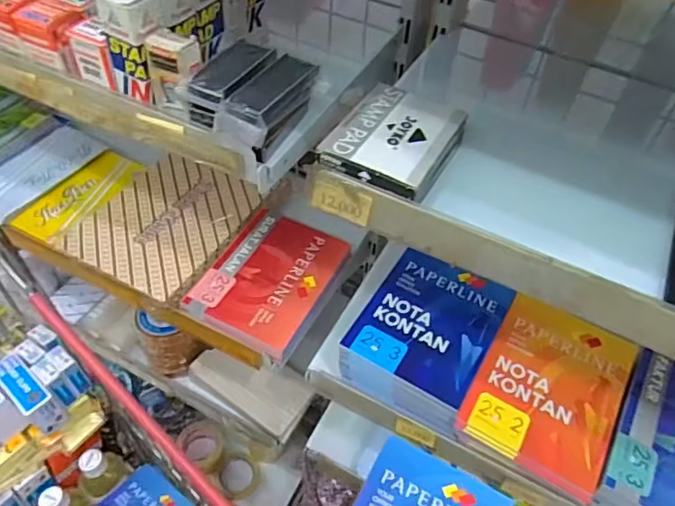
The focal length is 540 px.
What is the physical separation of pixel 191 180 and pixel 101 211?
0.482ft

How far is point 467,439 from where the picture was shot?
640 millimetres

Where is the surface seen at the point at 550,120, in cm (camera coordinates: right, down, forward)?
(29.0, -18.0, 72.5)

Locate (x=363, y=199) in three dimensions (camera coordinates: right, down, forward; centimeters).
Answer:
(2.1, -4.3, 43.0)

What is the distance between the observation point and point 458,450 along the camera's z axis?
2.150 feet

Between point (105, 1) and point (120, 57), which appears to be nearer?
point (105, 1)

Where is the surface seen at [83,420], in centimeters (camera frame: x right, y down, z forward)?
(-34.4, 22.7, 73.4)

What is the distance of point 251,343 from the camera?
0.715 meters

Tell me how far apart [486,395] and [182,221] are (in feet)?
1.663

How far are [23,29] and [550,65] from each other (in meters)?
0.735

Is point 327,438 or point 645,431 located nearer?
point 645,431

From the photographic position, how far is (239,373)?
0.984 m

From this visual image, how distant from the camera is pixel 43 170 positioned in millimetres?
900

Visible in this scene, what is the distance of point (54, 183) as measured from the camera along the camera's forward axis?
0.889 m

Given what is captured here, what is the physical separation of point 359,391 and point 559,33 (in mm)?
616

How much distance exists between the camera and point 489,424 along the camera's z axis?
608 millimetres

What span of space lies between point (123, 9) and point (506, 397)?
55.5 cm

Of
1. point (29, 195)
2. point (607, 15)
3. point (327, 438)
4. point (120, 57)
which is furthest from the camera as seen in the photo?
point (327, 438)

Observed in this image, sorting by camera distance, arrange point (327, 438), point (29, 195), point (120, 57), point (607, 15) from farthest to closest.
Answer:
point (327, 438) > point (29, 195) > point (607, 15) > point (120, 57)

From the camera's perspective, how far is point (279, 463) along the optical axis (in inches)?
49.29

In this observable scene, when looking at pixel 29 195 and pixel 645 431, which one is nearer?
pixel 645 431

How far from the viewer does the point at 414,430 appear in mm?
677

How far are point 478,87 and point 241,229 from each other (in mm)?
464
